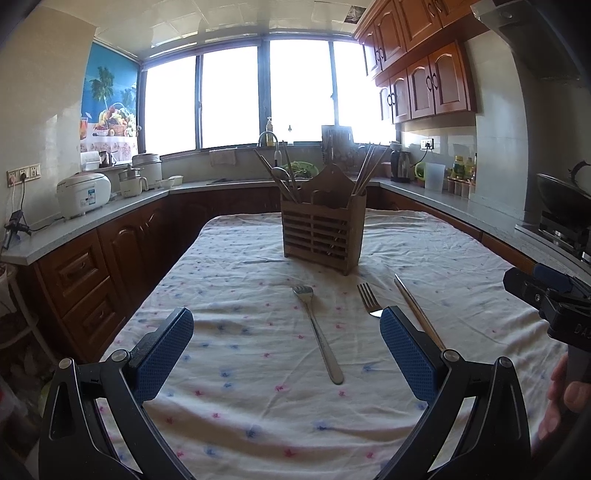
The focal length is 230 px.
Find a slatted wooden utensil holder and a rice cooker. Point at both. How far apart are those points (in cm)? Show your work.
Slatted wooden utensil holder: pixel (318, 234), depth ≈ 39.9 cm
Rice cooker: pixel (93, 192), depth ≈ 87.4 cm
Offset in the image plane ≈ 110.6 cm
Depth offset = 87.4 - 39.9 = 47.5 cm
Distance = sqrt(offset in the image plane^2 + depth offset^2) = sqrt(110.6^2 + 47.5^2) = 120.4 cm
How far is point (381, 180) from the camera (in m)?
1.477
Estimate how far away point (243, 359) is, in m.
0.216
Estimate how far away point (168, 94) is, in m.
1.761
